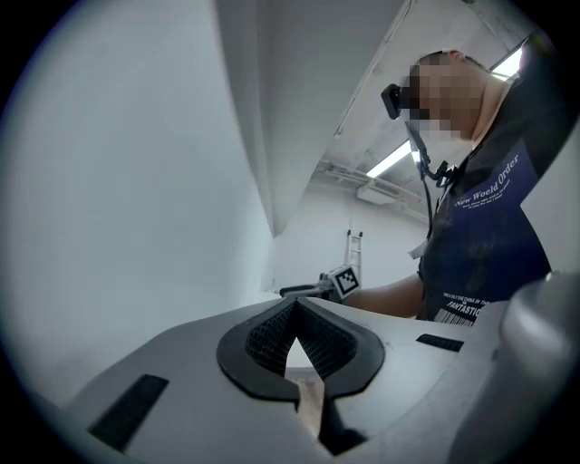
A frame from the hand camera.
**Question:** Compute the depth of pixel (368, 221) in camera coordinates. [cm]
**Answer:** 402.0 cm

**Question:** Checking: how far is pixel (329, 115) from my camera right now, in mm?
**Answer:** 289 mm

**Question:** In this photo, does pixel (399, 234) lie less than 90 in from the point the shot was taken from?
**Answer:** No

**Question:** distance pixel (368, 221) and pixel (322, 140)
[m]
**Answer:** 4.265 m

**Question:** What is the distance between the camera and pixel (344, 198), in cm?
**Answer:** 406.4 cm

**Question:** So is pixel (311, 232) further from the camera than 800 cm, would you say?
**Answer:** No

